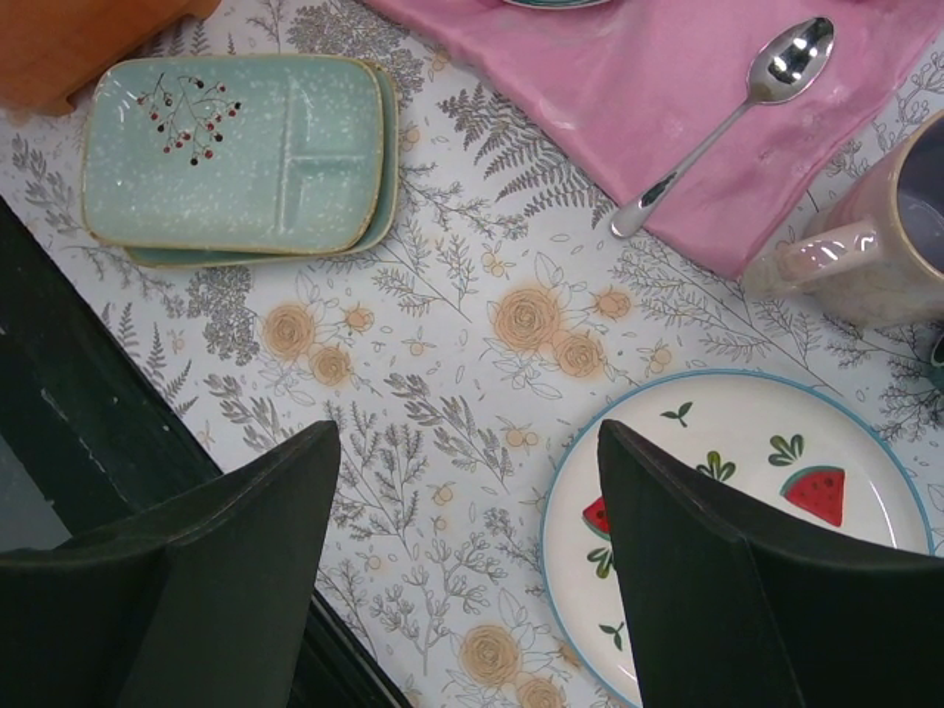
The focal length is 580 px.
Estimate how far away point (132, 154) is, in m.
0.41
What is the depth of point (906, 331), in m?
0.33
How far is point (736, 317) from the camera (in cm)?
35.3
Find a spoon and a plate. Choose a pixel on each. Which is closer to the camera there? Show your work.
Spoon: at (788, 65), depth ≈ 33.6 cm
Plate: at (221, 154), depth ≈ 40.6 cm
Comparison: 33.6 < 40.6
Answer: spoon
